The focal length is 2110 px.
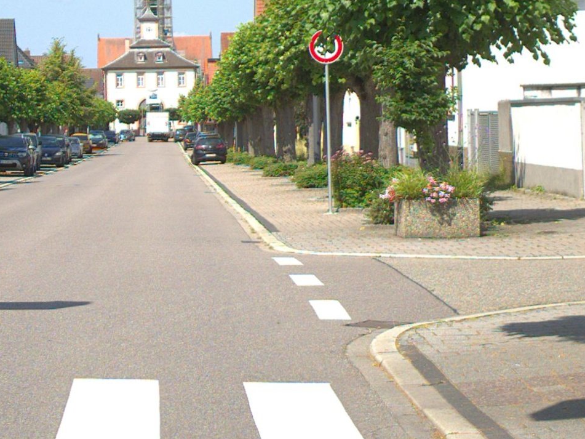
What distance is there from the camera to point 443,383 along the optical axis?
505 inches

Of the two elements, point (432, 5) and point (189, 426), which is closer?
point (189, 426)

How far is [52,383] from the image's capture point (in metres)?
12.6

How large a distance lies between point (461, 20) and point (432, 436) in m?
18.4

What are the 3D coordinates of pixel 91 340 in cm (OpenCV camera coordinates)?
(-143, 86, 1498)

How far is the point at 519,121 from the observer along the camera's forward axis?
46.1 meters

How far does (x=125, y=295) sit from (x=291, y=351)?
4.68 meters

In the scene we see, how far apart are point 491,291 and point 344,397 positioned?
7080mm

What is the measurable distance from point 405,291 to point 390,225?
37.5 feet

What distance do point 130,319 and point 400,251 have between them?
9893 millimetres

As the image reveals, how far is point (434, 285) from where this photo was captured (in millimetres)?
20093

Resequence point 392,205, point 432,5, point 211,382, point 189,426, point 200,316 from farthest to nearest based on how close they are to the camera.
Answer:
1. point 392,205
2. point 432,5
3. point 200,316
4. point 211,382
5. point 189,426

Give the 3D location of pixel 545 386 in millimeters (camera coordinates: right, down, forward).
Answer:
(1472, 961, 12382)

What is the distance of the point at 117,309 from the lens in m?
17.5

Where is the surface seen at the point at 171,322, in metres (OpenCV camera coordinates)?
(-0.94, 0.80, 16.39)

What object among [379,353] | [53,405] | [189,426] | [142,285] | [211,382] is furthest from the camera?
[142,285]

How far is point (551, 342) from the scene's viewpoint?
14615mm

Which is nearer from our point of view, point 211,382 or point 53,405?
point 53,405

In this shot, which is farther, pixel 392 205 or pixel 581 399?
pixel 392 205

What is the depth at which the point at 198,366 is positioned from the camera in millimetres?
13558

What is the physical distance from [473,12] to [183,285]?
31.7 feet

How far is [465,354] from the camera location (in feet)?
46.3

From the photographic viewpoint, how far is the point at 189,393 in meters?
12.1
